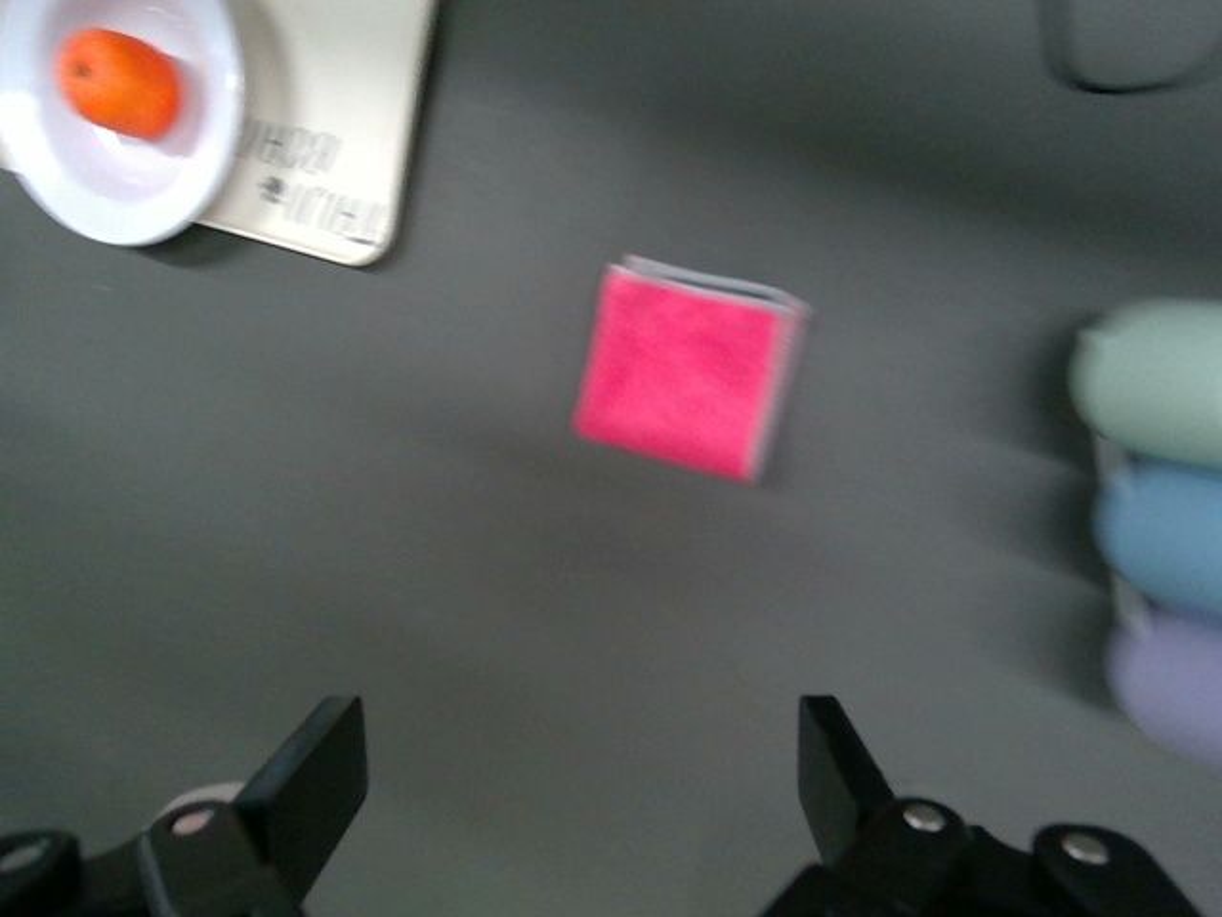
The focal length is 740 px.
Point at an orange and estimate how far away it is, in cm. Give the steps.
Pixel: (121, 85)
Opposite edges: (104, 127), (133, 38)
Apparent size = sqrt((133 - 104)**2 + (127 - 38)**2) = 94 px
Real size ~ 6.5 cm
Depth = focal length * real size / apparent size = 740 * 6.5 / 94 = 51.2 cm
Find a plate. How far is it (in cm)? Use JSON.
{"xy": [121, 190], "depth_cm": 58.4}
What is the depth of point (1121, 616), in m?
0.426
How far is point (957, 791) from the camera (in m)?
0.482
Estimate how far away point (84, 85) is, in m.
0.512
